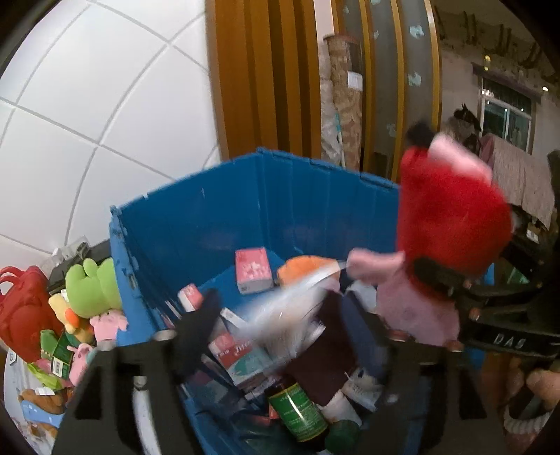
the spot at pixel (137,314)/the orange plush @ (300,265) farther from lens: orange plush @ (300,265)
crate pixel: (244,195)
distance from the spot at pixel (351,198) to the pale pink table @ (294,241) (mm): No pale pink table in this image
